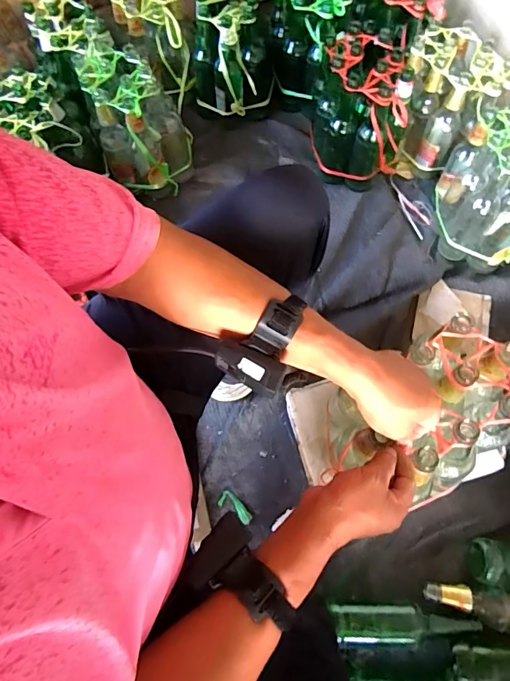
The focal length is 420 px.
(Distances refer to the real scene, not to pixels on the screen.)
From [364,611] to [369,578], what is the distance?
0.053m

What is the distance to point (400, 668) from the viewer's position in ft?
2.385

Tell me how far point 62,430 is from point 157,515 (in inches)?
4.11

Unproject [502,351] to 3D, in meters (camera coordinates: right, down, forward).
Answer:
(0.313, 0.013, 0.528)

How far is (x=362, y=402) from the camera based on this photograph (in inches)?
16.59

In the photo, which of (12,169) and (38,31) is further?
(38,31)

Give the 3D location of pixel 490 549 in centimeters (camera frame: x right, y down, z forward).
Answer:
(40.2, 35.4, 72.9)

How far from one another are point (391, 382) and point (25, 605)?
1.071 ft

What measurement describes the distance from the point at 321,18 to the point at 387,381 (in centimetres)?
94.2

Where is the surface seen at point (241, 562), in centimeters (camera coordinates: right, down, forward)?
(-1.2, 20.2, 39.4)

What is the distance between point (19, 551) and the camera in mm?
237

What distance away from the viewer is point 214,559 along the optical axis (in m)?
0.398

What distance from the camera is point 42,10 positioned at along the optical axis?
969mm

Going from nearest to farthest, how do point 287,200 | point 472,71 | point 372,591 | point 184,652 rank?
point 184,652
point 287,200
point 372,591
point 472,71

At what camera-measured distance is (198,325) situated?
0.423 metres

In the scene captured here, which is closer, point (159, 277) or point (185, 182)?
point (159, 277)

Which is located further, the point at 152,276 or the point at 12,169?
the point at 152,276

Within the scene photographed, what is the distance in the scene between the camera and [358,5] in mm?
1021

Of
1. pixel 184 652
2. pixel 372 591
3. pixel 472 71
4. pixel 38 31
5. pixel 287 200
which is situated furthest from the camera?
pixel 38 31

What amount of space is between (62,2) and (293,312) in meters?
1.083

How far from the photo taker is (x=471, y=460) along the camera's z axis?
21.40 inches

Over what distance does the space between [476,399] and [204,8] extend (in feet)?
3.344

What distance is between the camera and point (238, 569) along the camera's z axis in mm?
389
